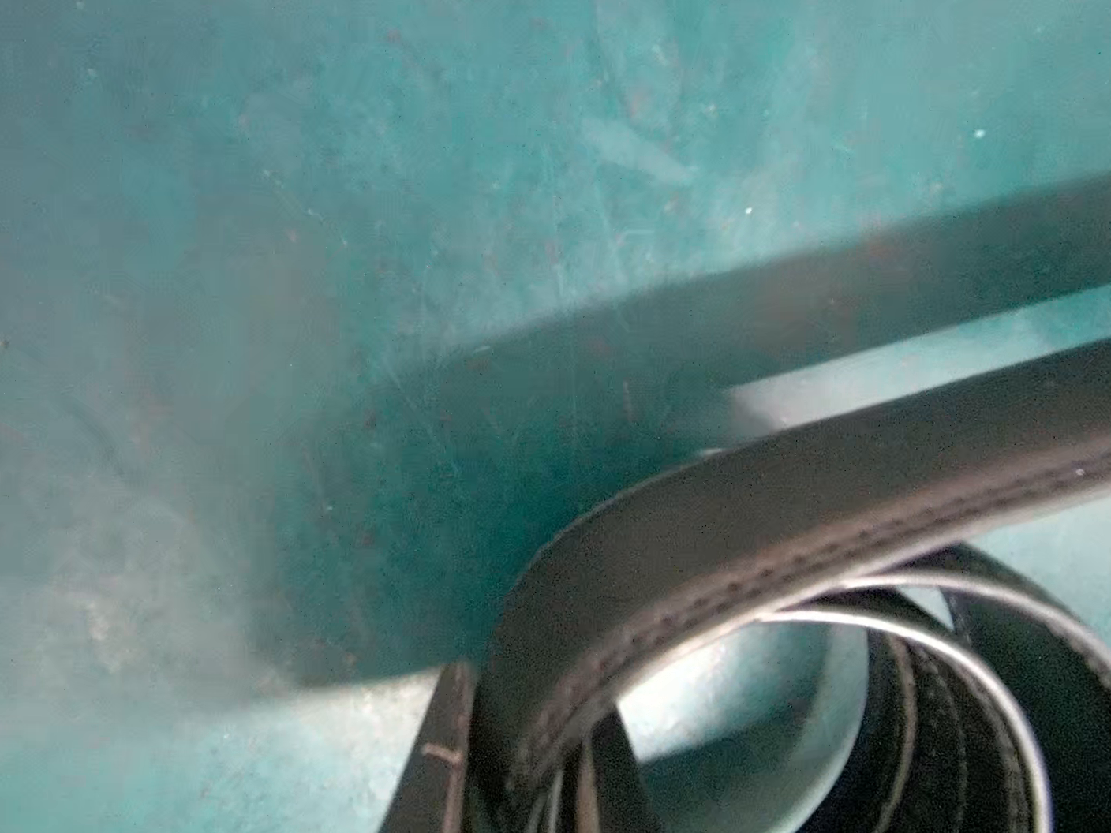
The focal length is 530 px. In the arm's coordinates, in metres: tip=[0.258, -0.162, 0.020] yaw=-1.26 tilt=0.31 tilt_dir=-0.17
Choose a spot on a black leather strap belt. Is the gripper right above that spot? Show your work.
Black leather strap belt: at (1010, 778)
Where the gripper would land: (498, 704)
Offset right in the image ~ 0.094 m
Offset up in the image ~ -0.015 m
Image right, in the arm's axes = (cos(yaw), sin(yaw)) = (cos(-1.26), sin(-1.26)) = (0.306, -0.952)
Image up, in the arm's axes = (-sin(yaw), cos(yaw)) = (0.952, 0.306)
Move = offset right * image right + offset up * image up = 0.094 * (0.306, -0.952) + (-0.015) * (0.952, 0.306) = (0.014, -0.094) m
New position = tip + move = (0.258, -0.162) + (0.014, -0.094) = (0.272, -0.256) m
Distance to move = sqrt(0.014**2 + (-0.094)**2) = 0.095 m
Lined up (within 0.02 m)? 0.095 >= 0.02, so no
